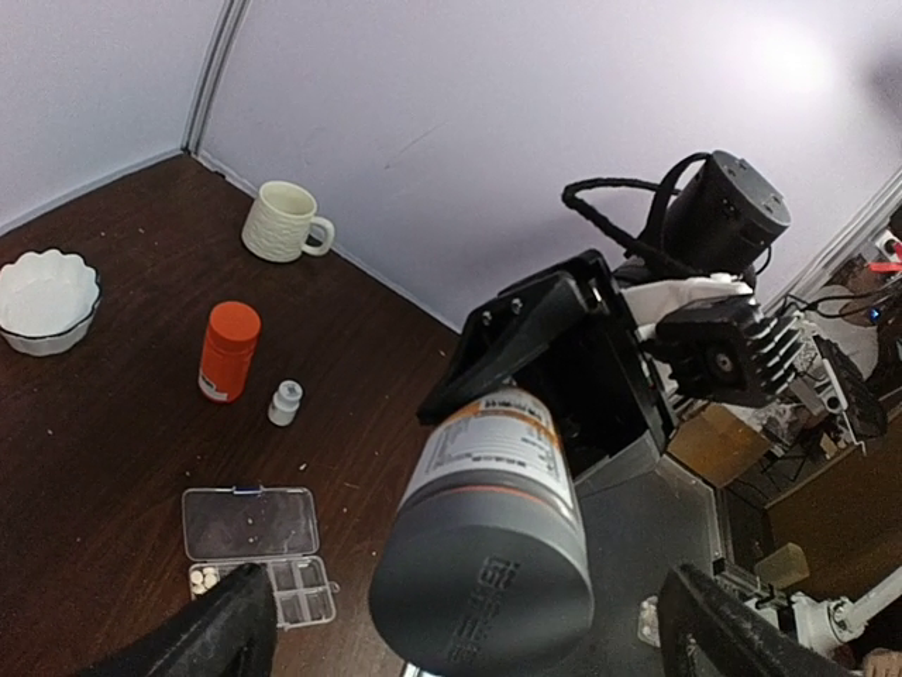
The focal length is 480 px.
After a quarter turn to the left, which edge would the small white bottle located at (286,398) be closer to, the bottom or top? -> bottom
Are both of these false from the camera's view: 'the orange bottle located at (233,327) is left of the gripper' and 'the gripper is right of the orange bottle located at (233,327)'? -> no
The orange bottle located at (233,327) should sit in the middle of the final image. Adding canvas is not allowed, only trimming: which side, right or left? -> right
